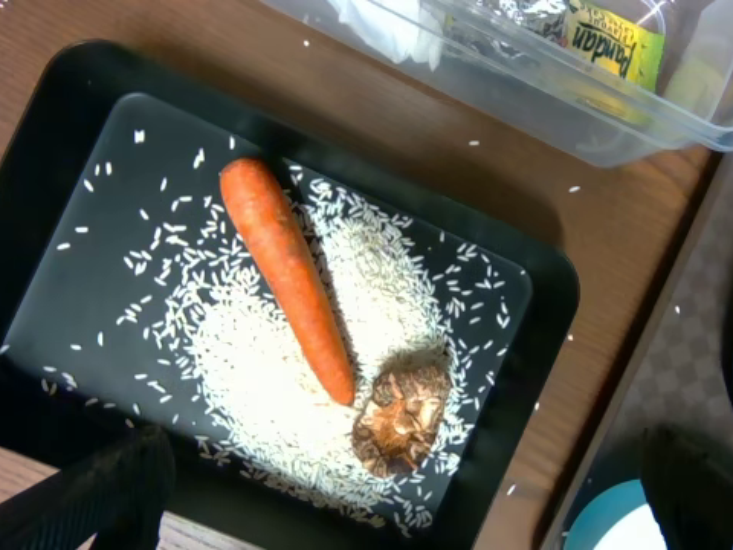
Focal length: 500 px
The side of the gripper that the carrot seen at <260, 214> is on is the left.
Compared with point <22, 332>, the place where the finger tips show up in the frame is lower.
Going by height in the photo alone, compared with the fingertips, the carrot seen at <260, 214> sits higher.
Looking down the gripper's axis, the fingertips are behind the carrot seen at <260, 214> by 0.159 meters.
